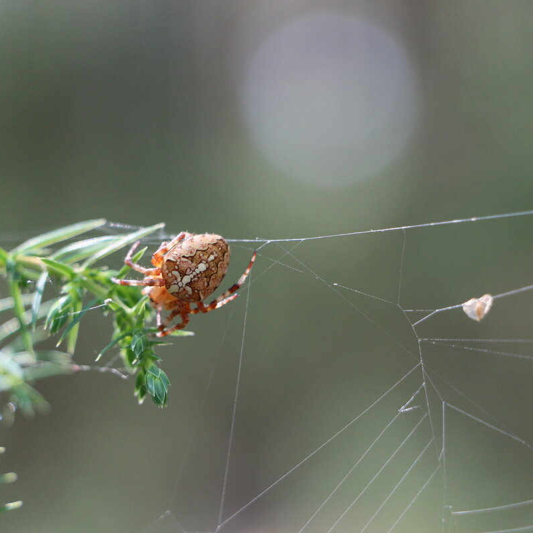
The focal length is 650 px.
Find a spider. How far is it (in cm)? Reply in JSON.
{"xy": [185, 276], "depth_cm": 11.3}
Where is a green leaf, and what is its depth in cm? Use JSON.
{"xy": [56, 236], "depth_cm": 8.5}
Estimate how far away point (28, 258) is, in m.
0.08
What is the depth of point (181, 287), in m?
0.11
